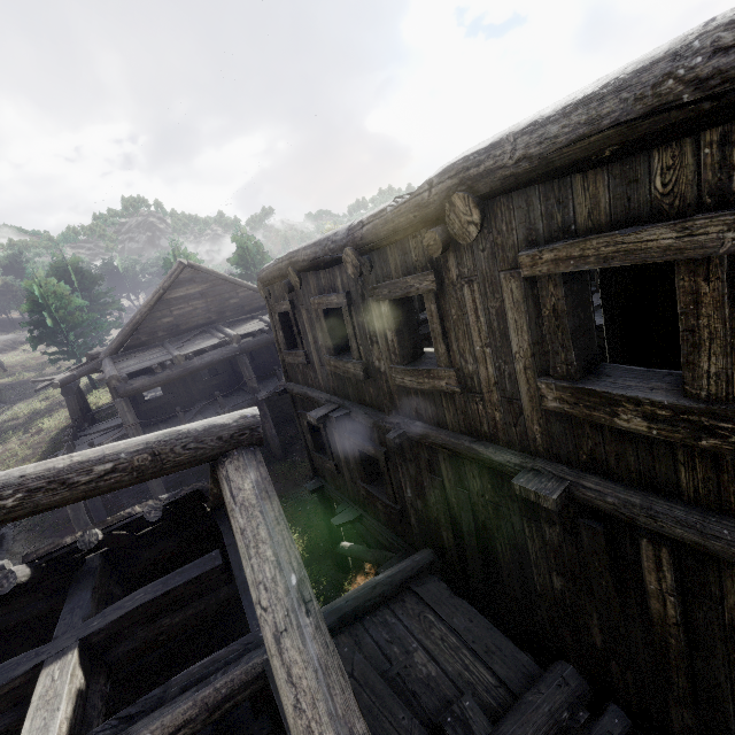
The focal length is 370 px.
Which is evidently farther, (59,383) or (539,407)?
(59,383)

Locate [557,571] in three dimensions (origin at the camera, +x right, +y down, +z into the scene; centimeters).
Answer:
(204, 219, 394)

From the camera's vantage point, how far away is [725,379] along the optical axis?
2213 mm

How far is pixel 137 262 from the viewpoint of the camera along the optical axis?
7788cm

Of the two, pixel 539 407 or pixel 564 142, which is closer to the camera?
pixel 564 142

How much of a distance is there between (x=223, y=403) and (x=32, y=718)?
11.2m

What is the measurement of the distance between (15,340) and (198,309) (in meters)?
67.2

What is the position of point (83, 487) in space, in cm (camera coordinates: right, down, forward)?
(-258, 109, 334)

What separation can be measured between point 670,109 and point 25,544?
2123 centimetres

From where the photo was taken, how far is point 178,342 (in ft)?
51.5

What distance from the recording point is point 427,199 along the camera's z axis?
363 centimetres

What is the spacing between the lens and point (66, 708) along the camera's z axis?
14.1 feet

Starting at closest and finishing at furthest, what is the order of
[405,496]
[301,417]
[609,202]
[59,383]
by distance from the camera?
1. [609,202]
2. [405,496]
3. [301,417]
4. [59,383]

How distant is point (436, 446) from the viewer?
4824mm

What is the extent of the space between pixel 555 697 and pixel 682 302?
12.4 feet

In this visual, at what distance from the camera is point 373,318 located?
5.35 metres

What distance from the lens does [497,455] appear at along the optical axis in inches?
157

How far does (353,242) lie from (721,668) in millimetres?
5469

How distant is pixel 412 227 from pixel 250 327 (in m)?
13.6

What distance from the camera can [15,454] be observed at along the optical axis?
2138 centimetres

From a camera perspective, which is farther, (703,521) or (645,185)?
(703,521)

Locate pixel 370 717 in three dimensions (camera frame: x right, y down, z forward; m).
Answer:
(0.03, 3.36, 3.53)

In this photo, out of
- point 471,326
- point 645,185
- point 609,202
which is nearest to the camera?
point 645,185
